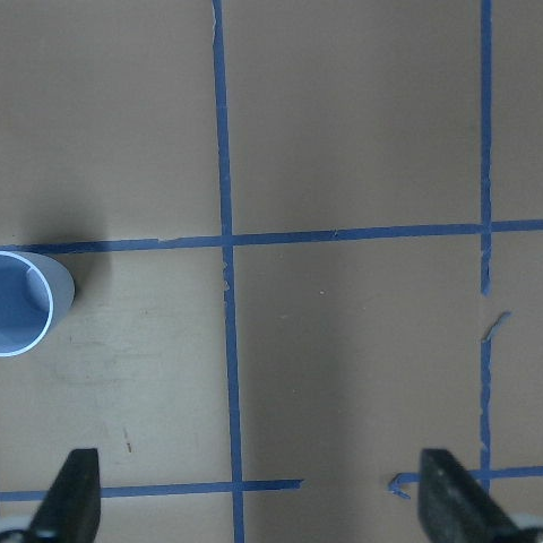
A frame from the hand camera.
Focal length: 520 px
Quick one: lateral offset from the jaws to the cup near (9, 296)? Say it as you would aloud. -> left twenty centimetres
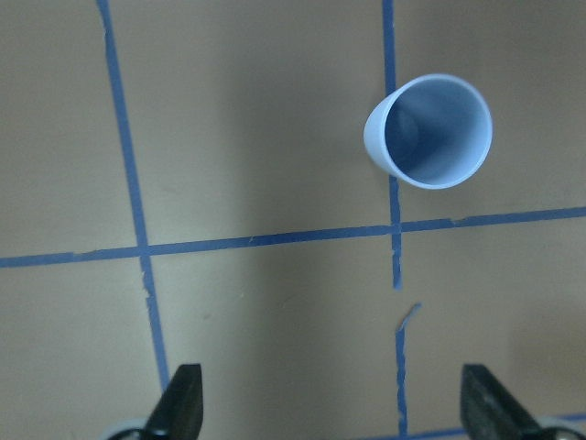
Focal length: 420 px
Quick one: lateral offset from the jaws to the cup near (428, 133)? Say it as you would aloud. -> right ten centimetres
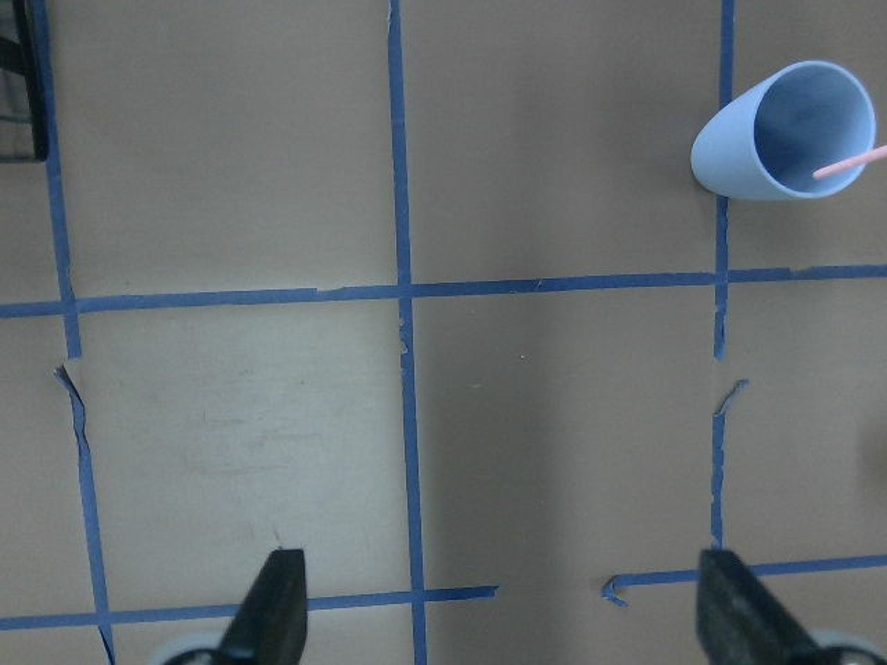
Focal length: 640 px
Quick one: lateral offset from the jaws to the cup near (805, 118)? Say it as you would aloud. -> right twenty-two centimetres
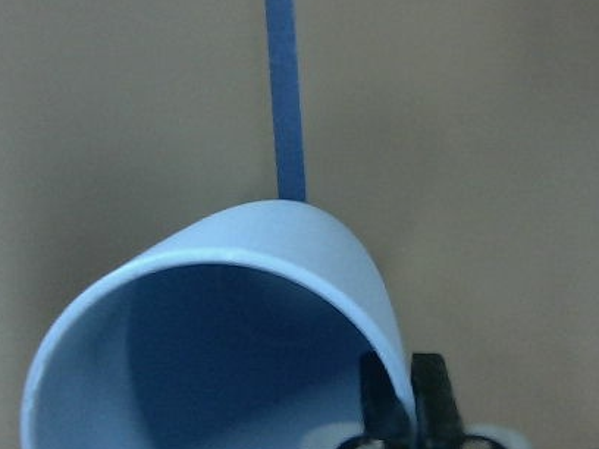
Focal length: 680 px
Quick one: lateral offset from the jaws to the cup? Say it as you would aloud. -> left six centimetres
